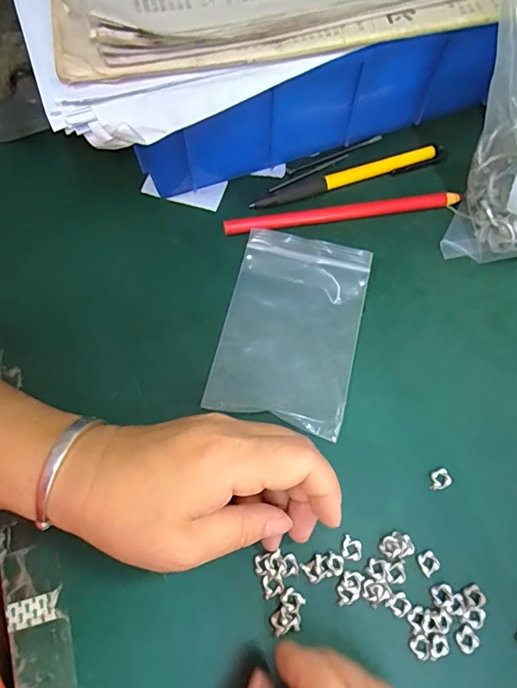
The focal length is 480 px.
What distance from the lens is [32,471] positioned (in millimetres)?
202

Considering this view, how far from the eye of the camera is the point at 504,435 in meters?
0.27

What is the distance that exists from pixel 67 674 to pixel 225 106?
0.945 ft

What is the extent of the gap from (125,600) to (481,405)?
0.723ft

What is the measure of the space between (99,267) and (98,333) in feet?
0.15

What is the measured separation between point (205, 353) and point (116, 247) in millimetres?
97

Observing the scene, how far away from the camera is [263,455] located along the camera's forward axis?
0.20 metres

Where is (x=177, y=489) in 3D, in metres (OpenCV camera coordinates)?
(-0.033, 0.059, 0.194)

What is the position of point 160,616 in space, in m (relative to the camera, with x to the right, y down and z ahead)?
(-0.049, 0.136, 0.239)

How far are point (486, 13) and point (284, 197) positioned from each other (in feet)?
0.47

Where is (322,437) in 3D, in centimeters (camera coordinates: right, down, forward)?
(3.6, 5.2, 26.4)

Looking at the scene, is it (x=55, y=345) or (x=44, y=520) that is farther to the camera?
(x=55, y=345)

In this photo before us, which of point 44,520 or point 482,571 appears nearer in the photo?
point 44,520

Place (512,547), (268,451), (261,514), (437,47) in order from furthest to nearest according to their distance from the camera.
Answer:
(437,47)
(512,547)
(261,514)
(268,451)

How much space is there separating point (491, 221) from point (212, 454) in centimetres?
22.4

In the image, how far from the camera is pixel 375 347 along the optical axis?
28.8 centimetres

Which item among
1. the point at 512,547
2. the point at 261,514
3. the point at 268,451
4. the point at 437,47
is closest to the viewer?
the point at 268,451

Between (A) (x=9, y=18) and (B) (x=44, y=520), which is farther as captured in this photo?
(A) (x=9, y=18)

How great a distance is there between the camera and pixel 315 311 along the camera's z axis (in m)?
0.30

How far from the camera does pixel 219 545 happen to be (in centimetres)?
20.8

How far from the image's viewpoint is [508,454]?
26.8cm

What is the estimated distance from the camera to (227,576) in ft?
0.80

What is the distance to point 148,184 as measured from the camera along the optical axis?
0.33 meters
